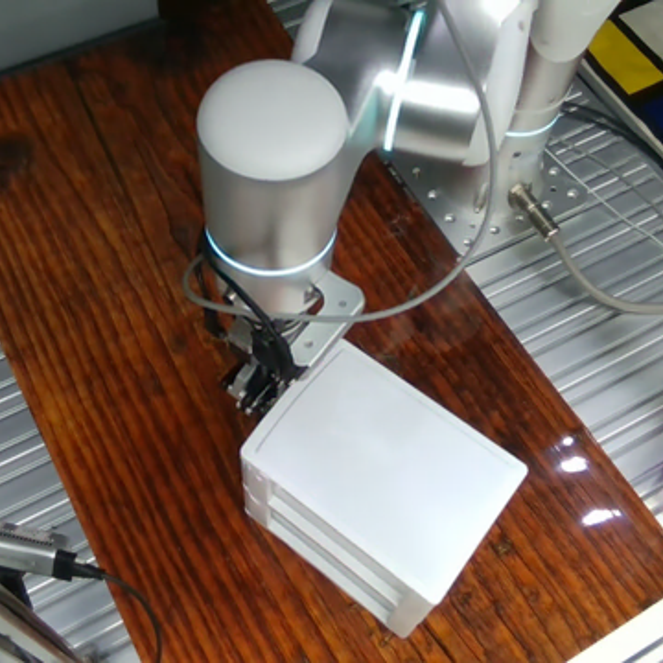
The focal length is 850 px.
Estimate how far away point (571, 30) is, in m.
0.925
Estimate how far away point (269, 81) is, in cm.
49.0
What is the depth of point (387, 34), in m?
0.583
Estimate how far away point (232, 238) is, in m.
0.591
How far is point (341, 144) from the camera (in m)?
0.517
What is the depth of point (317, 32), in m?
0.516
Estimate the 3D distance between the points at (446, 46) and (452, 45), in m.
0.004
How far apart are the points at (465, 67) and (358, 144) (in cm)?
9.8
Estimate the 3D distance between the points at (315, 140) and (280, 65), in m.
0.048
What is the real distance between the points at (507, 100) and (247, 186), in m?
0.197
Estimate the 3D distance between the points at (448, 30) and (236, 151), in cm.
18.9
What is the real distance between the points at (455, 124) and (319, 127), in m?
0.146
